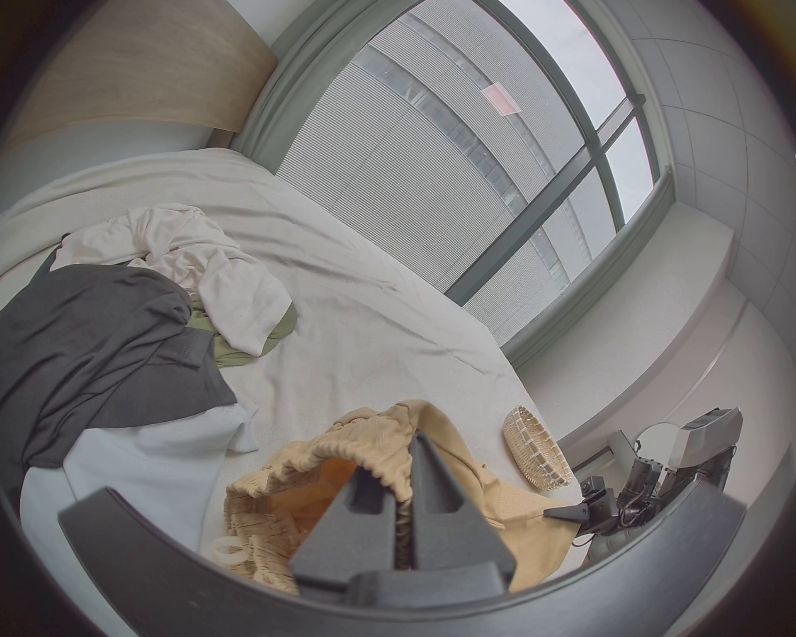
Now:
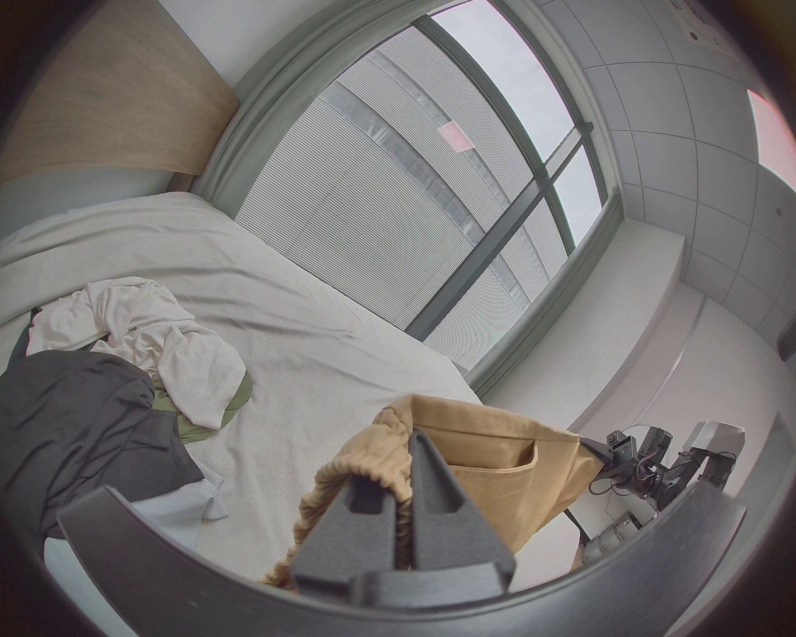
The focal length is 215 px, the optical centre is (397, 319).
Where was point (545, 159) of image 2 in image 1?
[597, 127]
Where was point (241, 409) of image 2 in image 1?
[284, 339]
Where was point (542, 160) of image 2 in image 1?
[594, 127]
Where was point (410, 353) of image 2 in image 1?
[450, 314]
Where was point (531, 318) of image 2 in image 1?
[574, 293]
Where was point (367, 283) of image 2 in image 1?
[409, 241]
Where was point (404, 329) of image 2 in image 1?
[443, 292]
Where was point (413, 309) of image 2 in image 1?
[451, 275]
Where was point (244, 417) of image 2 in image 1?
[287, 348]
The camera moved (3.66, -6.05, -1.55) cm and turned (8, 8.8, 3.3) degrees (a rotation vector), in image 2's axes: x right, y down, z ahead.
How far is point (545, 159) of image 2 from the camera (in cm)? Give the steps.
Match in image 1: (597, 127)
Lens distortion: too large to triangulate
Depth: about 128.0 cm
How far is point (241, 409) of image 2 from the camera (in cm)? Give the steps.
Match in image 1: (284, 339)
Lens distortion: too large to triangulate
Depth: about 27.3 cm
